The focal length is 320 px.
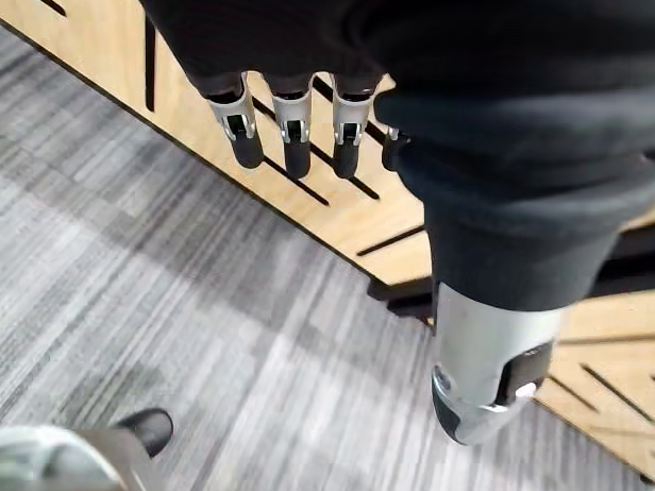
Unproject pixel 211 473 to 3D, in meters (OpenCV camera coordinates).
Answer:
(-0.195, 0.383, 0.533)

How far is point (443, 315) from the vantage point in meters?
0.086

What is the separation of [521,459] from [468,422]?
3.477 ft

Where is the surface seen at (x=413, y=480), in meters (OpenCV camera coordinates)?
(0.193, 0.533, 0.714)

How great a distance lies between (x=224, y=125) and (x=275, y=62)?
0.078 metres

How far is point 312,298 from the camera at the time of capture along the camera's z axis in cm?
71.4

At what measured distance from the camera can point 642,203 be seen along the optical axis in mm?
55

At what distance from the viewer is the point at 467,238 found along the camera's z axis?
0.068 metres

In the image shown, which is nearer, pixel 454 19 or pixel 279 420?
pixel 454 19

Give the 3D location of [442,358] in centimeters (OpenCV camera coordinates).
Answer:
(3.4, 3.3, 9.4)

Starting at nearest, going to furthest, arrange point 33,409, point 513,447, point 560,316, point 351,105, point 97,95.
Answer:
point 560,316, point 351,105, point 33,409, point 97,95, point 513,447

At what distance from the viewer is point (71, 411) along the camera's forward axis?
46.9cm

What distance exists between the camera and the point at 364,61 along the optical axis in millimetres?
78

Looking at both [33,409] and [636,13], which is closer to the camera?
[636,13]

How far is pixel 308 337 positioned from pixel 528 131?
0.676 meters

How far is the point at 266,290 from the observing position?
0.667m

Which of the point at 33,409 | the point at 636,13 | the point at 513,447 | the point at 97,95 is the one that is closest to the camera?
the point at 636,13

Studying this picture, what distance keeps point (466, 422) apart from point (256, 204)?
65.6 centimetres

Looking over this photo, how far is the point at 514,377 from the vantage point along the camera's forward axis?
8.3 centimetres

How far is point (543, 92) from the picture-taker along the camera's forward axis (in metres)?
0.047

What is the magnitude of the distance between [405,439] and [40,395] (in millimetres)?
693

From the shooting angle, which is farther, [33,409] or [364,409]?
[364,409]

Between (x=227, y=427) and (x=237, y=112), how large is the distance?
22.96 inches
